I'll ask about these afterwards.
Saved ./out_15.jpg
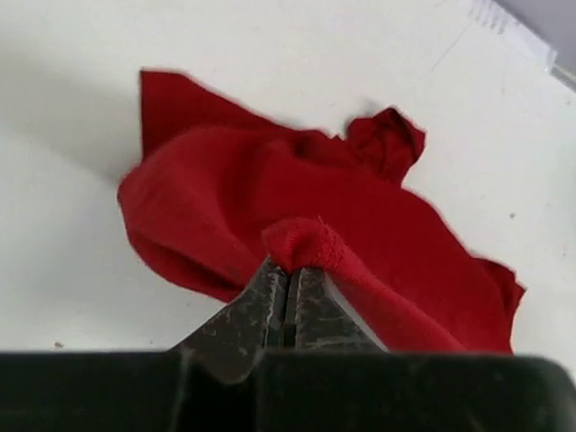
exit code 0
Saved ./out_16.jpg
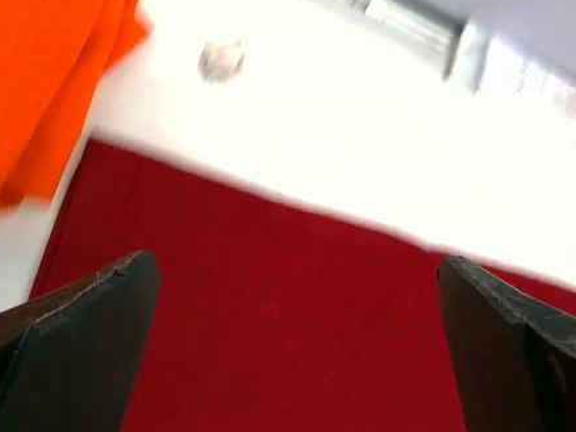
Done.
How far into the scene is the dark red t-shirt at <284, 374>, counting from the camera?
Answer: roughly 27.0 cm
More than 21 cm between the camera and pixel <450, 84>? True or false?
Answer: true
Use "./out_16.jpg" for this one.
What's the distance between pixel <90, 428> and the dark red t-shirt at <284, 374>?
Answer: roughly 16.8 cm
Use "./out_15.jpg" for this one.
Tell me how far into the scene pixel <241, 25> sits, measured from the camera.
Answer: roughly 49.9 cm
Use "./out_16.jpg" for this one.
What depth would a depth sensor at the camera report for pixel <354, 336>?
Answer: roughly 28.8 cm
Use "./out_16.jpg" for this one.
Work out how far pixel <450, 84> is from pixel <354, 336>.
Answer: roughly 18.9 cm
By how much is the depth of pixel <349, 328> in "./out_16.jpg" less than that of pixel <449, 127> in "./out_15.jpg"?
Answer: 32.1 cm
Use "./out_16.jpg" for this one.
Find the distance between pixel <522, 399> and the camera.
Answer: roughly 8.8 cm
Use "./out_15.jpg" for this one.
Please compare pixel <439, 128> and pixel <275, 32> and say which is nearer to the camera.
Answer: pixel <275, 32>
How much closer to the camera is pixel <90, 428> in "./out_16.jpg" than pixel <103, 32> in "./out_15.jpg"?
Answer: 33.2 cm
